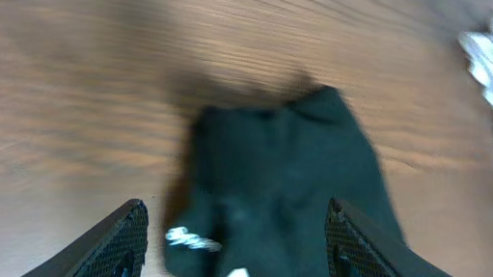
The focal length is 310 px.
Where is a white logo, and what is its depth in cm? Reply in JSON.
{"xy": [179, 235], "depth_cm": 25.0}
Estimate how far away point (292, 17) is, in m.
0.38
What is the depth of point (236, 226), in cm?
24.6
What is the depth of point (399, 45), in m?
0.44
